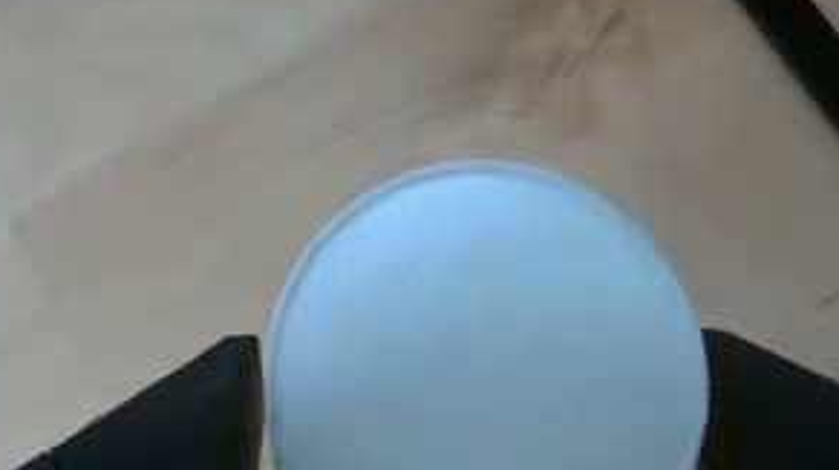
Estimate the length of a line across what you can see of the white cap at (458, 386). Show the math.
Physical size ≈ 4.3 cm
Opposite edges: (269, 386), (704, 386)
Size in pixels = 704 - 269 = 435 px
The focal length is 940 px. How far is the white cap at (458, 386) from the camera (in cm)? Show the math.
Distance from the camera = focal length · physical size / size in pixels = 940 · 4.3 / 435 = 9.3 cm
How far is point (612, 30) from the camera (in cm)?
17.6
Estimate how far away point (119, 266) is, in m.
0.170
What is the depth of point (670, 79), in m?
0.174
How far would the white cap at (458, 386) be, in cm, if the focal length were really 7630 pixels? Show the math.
Distance from the camera = focal length · physical size / size in pixels = 7630 · 4.3 / 435 = 75.4 cm
